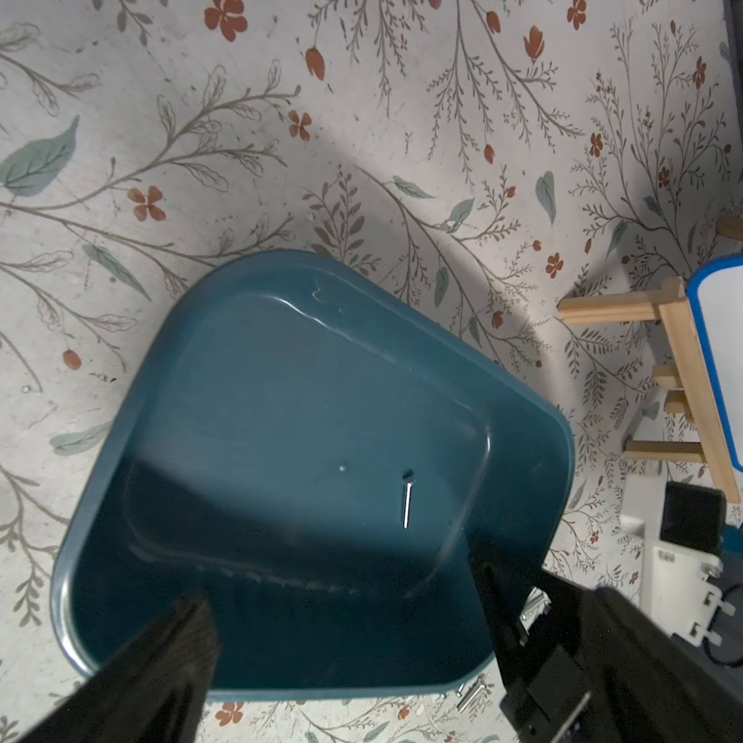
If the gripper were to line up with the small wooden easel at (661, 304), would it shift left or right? right
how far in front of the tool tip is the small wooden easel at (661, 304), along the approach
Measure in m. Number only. 0.17
